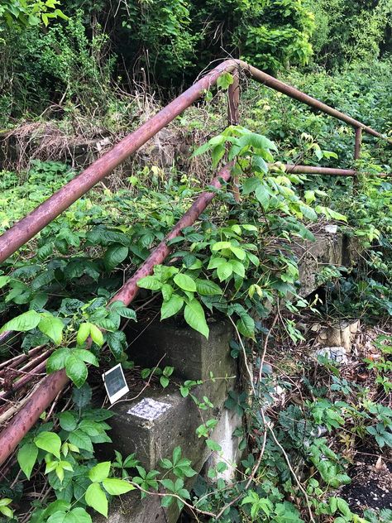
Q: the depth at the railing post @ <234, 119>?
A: 184 centimeters
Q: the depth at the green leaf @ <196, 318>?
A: 143 centimeters
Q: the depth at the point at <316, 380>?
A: 226 centimeters
